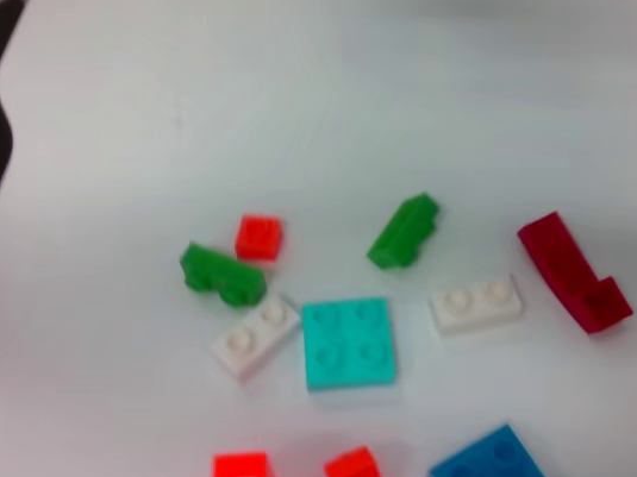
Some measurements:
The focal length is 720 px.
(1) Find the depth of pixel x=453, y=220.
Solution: 29.6 centimetres
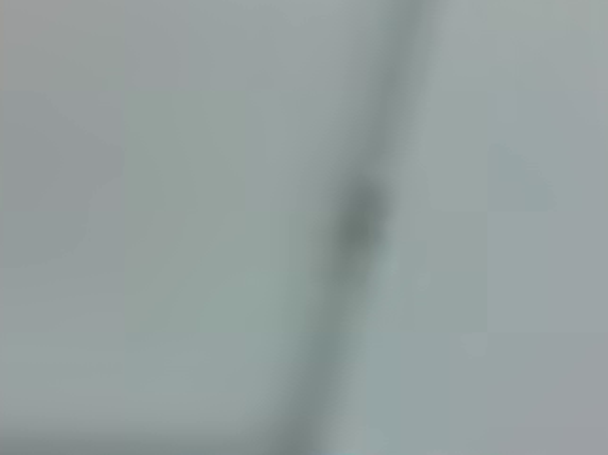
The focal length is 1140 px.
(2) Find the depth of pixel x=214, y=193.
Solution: 72.1 centimetres
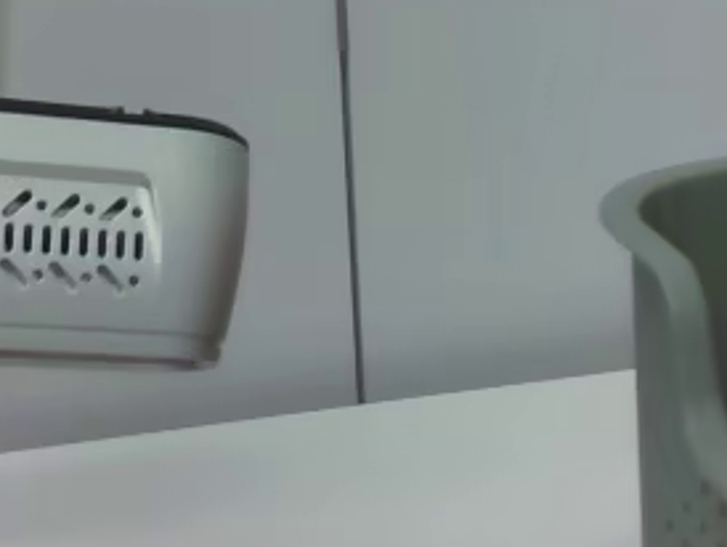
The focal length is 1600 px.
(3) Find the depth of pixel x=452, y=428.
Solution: 73.0 centimetres
